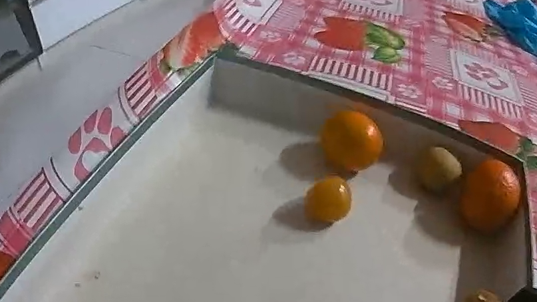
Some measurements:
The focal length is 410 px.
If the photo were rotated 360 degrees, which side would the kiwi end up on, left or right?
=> right
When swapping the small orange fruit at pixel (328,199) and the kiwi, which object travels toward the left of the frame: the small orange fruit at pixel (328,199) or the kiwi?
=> the kiwi
